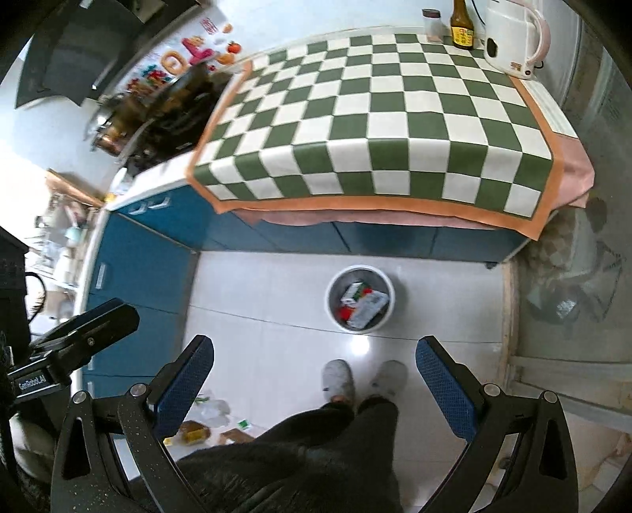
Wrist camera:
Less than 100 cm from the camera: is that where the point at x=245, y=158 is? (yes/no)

yes

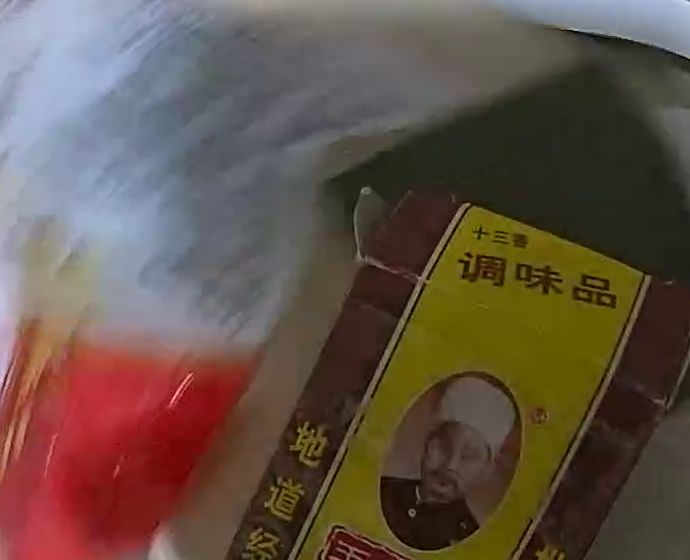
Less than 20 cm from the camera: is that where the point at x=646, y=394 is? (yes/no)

yes

